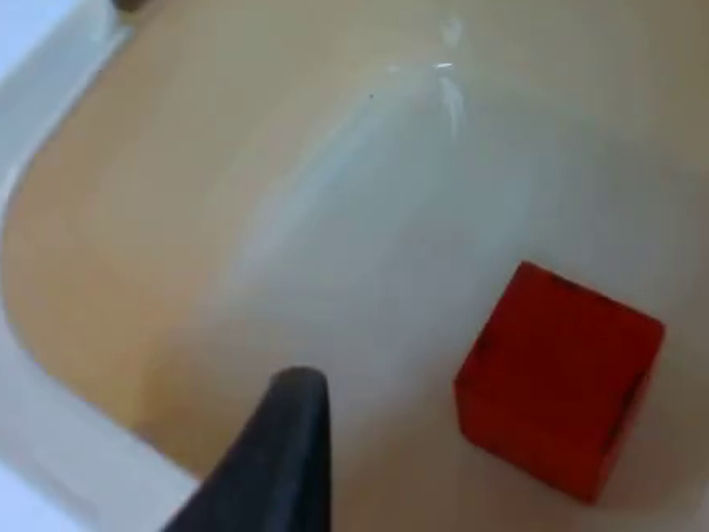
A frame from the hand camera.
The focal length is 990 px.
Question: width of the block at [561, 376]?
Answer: approx. 49 millimetres

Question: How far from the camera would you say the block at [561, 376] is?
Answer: approx. 291 millimetres

